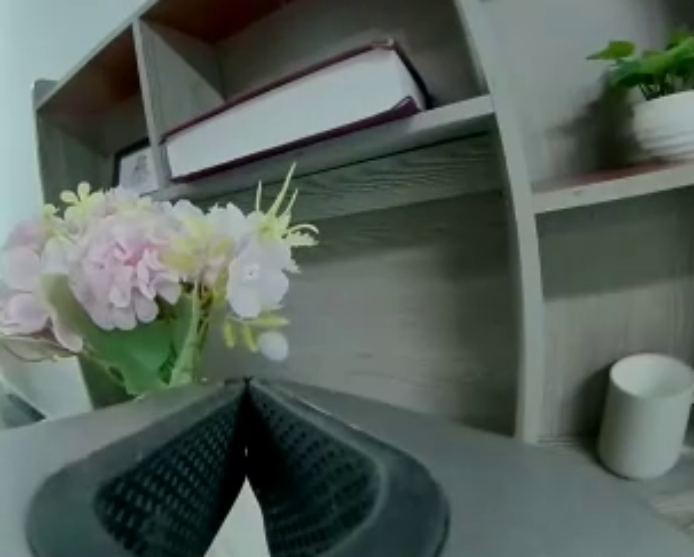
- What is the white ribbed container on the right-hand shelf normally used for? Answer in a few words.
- Holding a plant
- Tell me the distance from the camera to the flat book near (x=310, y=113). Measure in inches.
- 8.5 in
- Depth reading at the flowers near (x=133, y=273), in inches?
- 4.0 in
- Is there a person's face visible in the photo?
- No, there is no person's face in view.
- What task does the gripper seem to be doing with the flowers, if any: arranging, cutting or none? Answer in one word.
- Arranging
